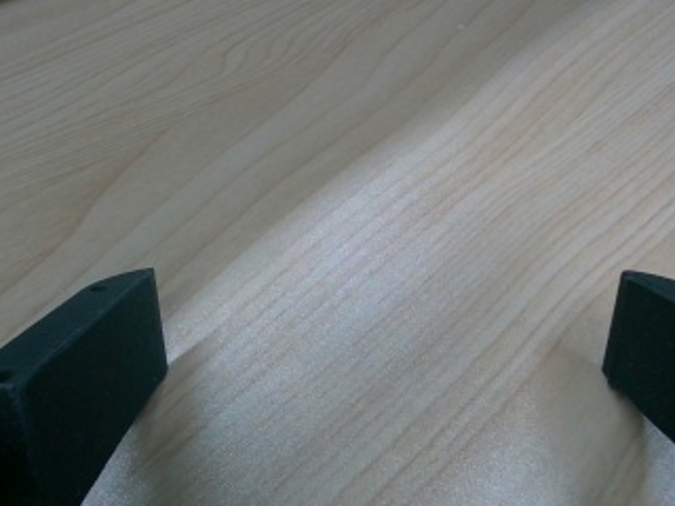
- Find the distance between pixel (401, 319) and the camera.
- approx. 4.6 inches
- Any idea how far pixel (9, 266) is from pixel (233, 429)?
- approx. 3.2 inches
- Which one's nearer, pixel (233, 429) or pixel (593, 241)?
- pixel (233, 429)
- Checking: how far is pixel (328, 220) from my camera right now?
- approx. 5.3 inches
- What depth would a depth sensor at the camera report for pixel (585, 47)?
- approx. 7.6 inches
